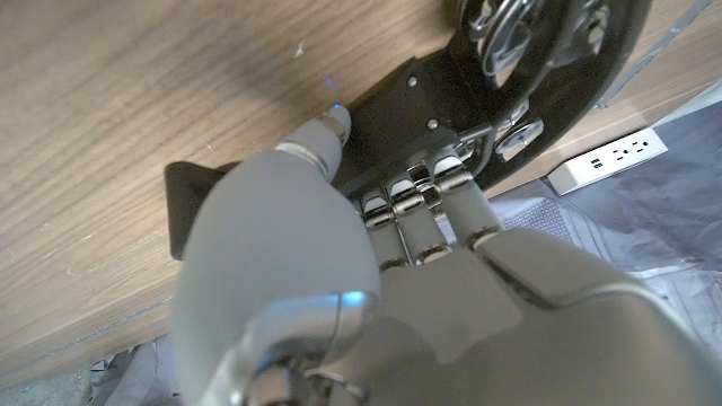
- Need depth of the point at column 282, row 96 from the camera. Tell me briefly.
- Roughly 0.118 meters.
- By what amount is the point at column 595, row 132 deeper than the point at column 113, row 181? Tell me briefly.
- Estimated 0.223 meters.
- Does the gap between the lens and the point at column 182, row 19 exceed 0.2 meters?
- no
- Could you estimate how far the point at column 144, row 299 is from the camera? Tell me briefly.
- 0.335 meters.
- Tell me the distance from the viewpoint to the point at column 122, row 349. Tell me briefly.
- About 0.667 meters.
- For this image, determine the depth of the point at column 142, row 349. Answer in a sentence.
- It's 0.694 meters away.
